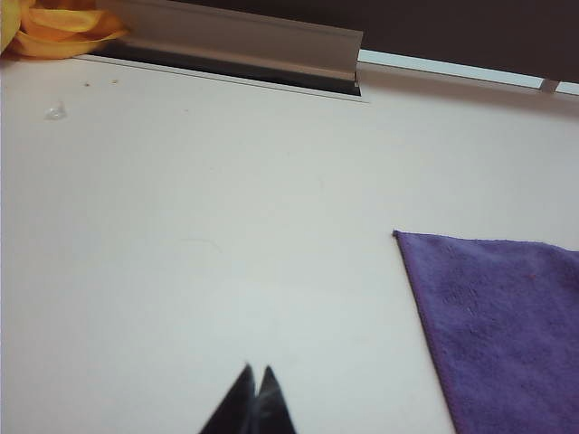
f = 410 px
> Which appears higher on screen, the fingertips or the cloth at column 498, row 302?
the cloth at column 498, row 302
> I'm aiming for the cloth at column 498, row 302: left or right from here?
right
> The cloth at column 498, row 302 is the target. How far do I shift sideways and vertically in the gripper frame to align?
right: 14.2cm, down: 10.3cm
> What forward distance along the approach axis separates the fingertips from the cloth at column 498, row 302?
15.0cm
